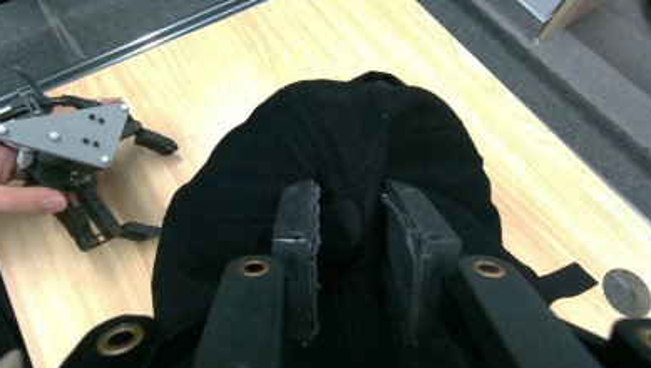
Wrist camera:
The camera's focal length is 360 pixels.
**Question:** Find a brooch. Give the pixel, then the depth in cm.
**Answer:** I don't see the brooch anywhere in the frame.

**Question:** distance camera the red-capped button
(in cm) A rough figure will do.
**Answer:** I don't see a red-capped button.

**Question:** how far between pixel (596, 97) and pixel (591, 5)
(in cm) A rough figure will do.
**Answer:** 40 centimeters

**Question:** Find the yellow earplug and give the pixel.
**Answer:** This photo doesn't show any yellow earplug.

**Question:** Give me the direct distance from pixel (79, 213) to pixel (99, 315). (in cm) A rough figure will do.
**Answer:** 10 centimeters

